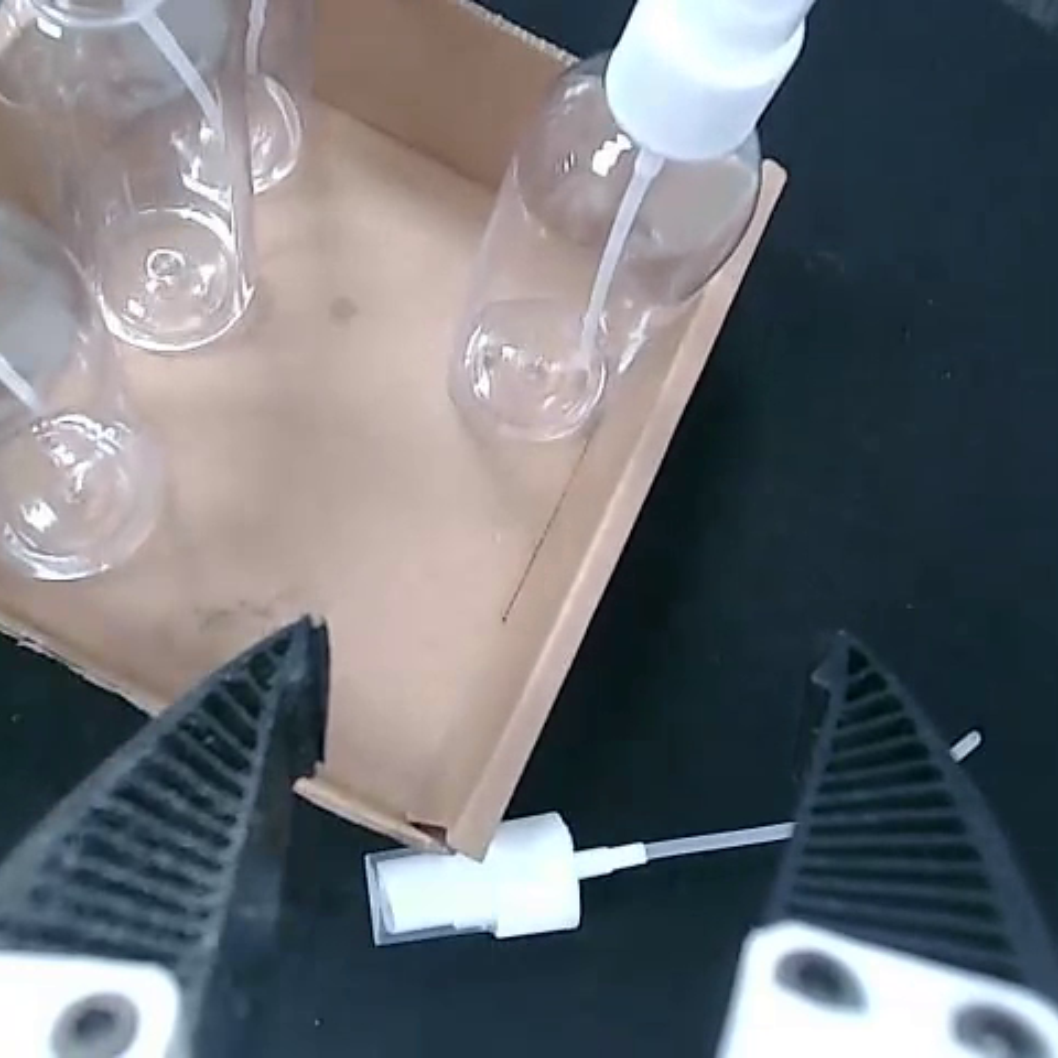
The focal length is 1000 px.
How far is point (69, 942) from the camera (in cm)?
8.1
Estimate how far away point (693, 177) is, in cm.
15.0
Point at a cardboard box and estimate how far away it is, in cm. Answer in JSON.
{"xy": [336, 494], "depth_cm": 22.7}
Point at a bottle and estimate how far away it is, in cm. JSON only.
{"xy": [629, 188], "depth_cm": 15.1}
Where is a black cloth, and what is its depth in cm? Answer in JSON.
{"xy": [913, 452], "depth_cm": 24.9}
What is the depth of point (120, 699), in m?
0.212
